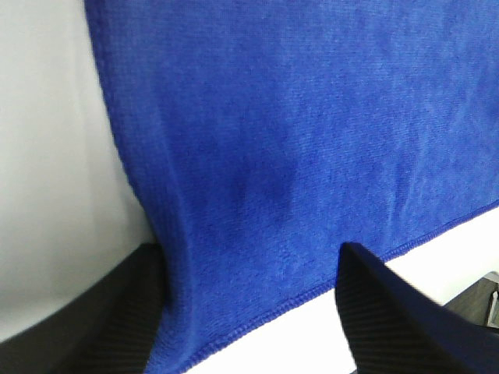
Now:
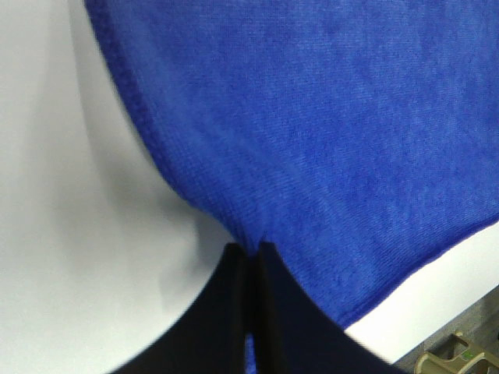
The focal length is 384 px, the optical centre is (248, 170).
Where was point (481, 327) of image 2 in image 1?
hidden
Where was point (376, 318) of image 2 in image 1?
hidden
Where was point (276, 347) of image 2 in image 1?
on the gripper
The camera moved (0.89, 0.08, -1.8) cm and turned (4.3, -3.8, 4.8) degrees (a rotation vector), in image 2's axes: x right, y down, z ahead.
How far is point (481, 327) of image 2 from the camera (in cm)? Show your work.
In image 1: hidden, so can't triangulate
Estimated depth ≈ 145.2 cm
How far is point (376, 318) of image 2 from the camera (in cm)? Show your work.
In image 1: hidden, so can't triangulate
Estimated depth ≈ 21.4 cm
